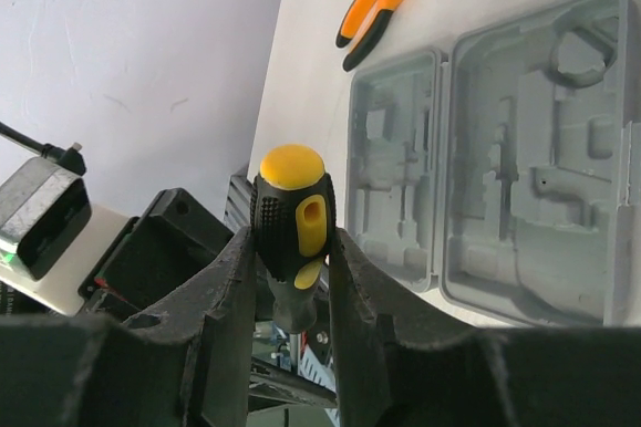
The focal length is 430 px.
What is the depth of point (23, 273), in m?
0.196
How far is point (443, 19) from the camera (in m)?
0.367
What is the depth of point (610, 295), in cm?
23.5
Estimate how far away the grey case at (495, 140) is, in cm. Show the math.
True span ≈ 20.0 cm
Endpoints: (495, 24), (495, 315)
Span in the image = 315 − 24 = 291 px
Distance = focal length × true span / span in the image = 430 × 20.0 / 291 = 29.6 cm
